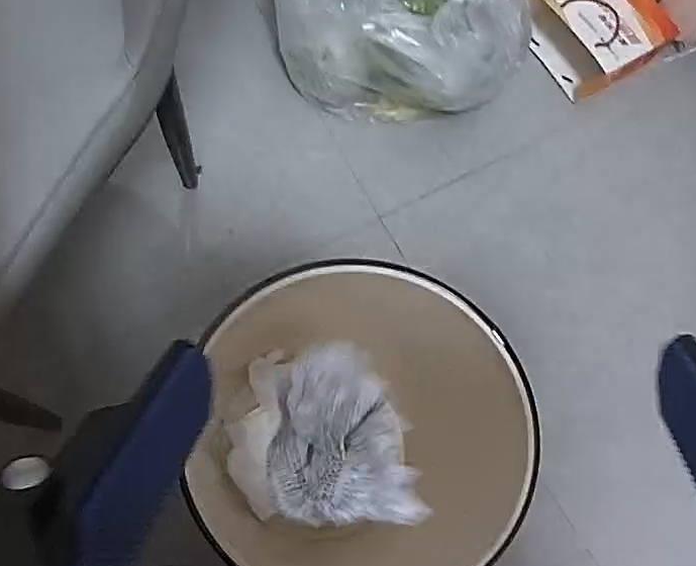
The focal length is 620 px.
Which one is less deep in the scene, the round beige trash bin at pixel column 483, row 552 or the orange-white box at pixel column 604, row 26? The round beige trash bin
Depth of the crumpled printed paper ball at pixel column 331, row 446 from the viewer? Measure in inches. Approx. 24.1 in
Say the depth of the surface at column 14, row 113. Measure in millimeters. Approx. 383 mm
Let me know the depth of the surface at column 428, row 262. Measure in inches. Approx. 35.5 in
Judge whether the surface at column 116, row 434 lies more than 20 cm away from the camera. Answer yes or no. No
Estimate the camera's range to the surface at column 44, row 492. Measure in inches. Approx. 3.0 in
